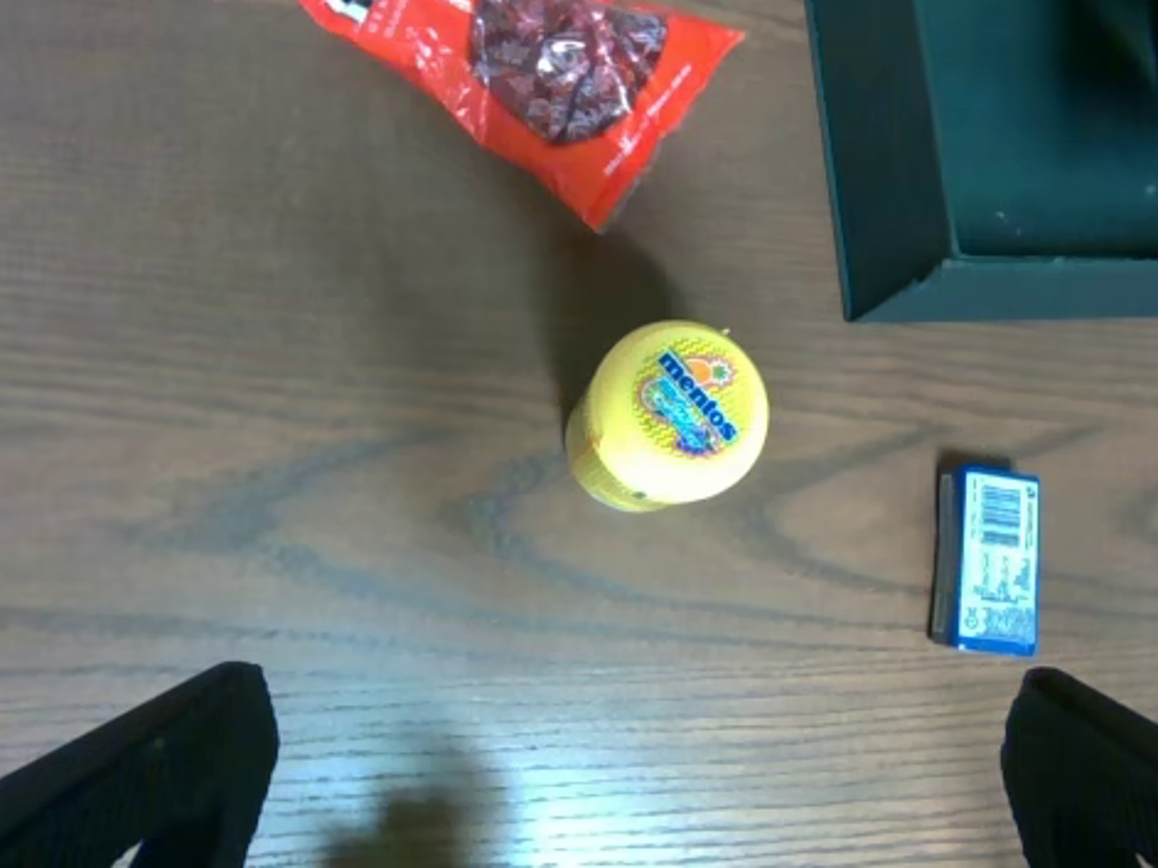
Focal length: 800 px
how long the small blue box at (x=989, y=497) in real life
0.075 m.
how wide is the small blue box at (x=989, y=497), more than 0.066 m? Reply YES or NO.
NO.
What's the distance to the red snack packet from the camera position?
The camera is 0.319 m from the red snack packet.
